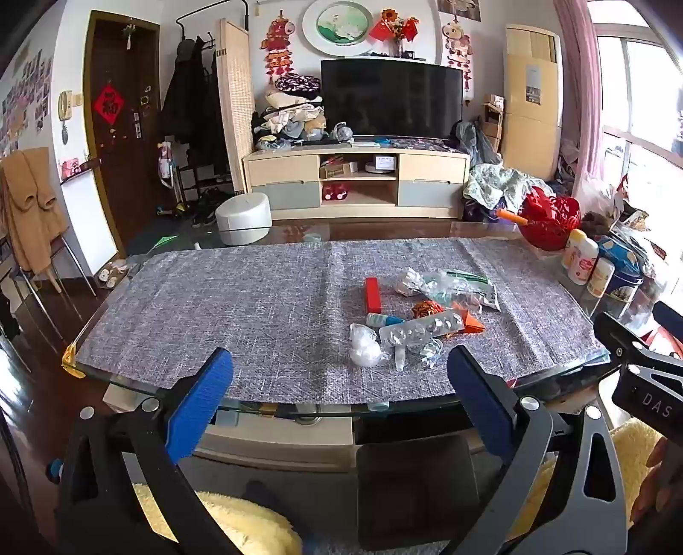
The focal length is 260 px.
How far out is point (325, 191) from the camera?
173.0 centimetres

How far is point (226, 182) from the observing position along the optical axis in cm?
185.1

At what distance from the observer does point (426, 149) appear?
1.471 meters

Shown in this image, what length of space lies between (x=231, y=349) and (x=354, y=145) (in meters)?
1.523

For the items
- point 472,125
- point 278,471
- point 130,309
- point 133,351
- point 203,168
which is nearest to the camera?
point 133,351

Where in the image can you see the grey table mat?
(256,308)

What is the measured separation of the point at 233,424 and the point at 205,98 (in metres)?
2.132

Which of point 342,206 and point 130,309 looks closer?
point 130,309

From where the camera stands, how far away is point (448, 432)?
1.256 feet

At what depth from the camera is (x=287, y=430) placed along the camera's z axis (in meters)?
0.390

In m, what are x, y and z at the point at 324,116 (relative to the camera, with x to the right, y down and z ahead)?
(-0.131, -1.141, 1.647)

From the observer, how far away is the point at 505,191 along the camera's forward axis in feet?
4.814

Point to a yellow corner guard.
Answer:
[71,361]

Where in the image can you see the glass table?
(299, 408)

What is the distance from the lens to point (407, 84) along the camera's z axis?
1.532 metres

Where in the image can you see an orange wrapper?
(470, 322)

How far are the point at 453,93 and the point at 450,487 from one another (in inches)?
88.37

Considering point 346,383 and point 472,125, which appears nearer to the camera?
point 346,383

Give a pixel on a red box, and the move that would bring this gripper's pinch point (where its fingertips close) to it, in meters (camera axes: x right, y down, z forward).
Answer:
(372, 293), offset (0.048, -0.005, 0.283)

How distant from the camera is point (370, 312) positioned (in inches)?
15.33

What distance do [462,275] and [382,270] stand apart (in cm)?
15.3

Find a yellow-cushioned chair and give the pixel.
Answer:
[239,525]

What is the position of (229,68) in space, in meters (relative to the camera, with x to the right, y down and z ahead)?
(-0.671, -1.224, 1.095)
